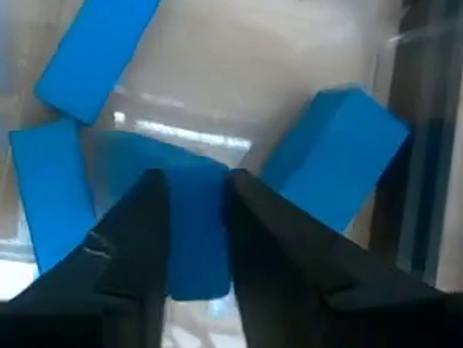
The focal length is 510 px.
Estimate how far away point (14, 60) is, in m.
0.204
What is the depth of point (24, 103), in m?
0.203
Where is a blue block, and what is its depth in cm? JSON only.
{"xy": [90, 59], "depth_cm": 19.0}
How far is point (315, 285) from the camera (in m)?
0.063
